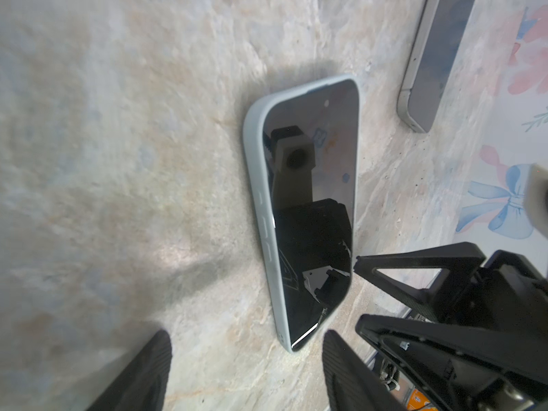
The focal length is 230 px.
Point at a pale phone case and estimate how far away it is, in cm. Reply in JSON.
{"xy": [252, 170], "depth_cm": 9.6}
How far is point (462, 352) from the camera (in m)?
0.12
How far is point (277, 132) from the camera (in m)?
0.09
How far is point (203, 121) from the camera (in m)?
0.08
